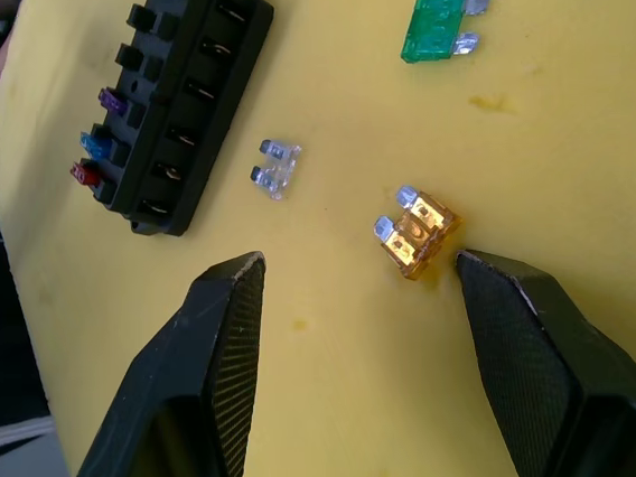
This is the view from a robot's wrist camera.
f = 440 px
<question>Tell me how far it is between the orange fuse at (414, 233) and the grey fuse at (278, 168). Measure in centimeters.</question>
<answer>about 5.5 centimeters</answer>
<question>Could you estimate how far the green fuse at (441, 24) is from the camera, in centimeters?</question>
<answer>about 10.5 centimeters</answer>
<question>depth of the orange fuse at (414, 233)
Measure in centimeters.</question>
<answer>about 10.2 centimeters</answer>
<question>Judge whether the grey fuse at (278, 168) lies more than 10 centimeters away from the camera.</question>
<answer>yes</answer>
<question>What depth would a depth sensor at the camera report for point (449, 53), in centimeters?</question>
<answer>about 10.4 centimeters</answer>
